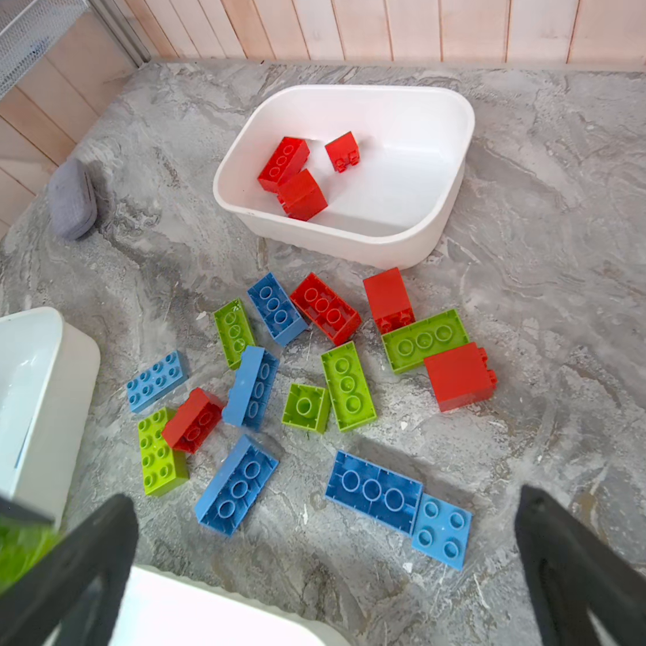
<question>If you stuck a marker halfway between the green brick @ (344,376) and the blue brick @ (240,479), which side of the marker would the blue brick @ (240,479) be on, left or right?
Options: right | left</question>
<answer>left</answer>
<question>Once the picture is given a quarter turn to the left, is the green brick @ (344,376) positioned higher or lower than the blue brick @ (240,479)?
Options: higher | lower</question>
<answer>higher</answer>
